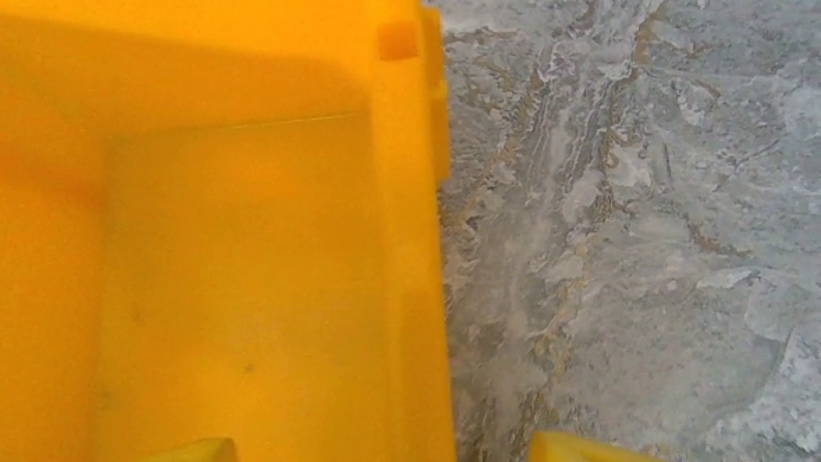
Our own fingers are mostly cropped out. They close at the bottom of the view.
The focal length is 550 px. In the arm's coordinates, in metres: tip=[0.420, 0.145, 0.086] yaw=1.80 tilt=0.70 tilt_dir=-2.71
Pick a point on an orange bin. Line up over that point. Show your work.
Orange bin: pixel (252, 270)
Spot straight below the gripper: (383, 460)
Error right in the image ≈ -0.050 m
Error up in the image ≈ 0.049 m
Image right, in the arm's axes = (cos(yaw), sin(yaw)) = (cos(1.80), sin(1.80)) = (-0.227, 0.974)
Image up, in the arm's axes = (-sin(yaw), cos(yaw)) = (-0.974, -0.227)
Move = error right × image right + error up × image up = -0.050 × (-0.227, 0.974) + 0.049 × (-0.974, -0.227) = (-0.036, -0.060) m
New position = tip + move = (0.420, 0.145) + (-0.036, -0.060) = (0.384, 0.085) m
Length of the move = √((-0.036)² + (-0.060)²) = 0.070 m
Lined up before the move (within 0.02 m)? 0.070 ≥ 0.02, so no
